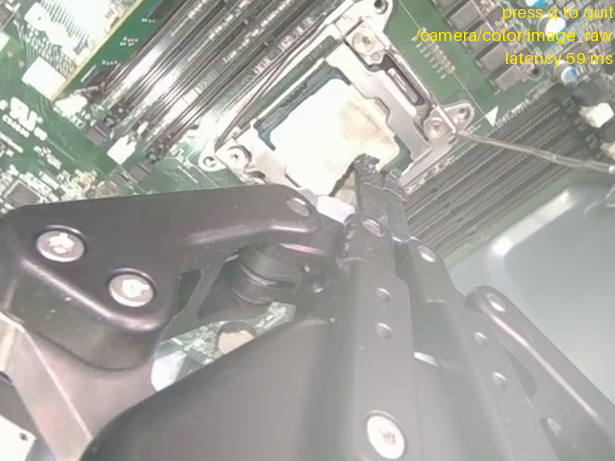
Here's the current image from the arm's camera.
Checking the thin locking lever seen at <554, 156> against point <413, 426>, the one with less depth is point <413, 426>.
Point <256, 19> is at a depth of 7.2 inches.
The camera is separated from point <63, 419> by 2.5 inches.
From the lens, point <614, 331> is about 6.6 inches away.
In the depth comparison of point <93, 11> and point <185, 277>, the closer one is point <185, 277>.
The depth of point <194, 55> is 7.5 inches.
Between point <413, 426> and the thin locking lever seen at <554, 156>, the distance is 7.0 inches.
